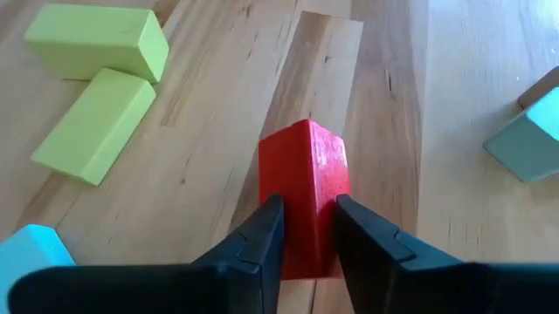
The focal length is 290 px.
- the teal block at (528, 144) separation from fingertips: 10 cm
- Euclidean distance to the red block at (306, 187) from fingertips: 2 cm
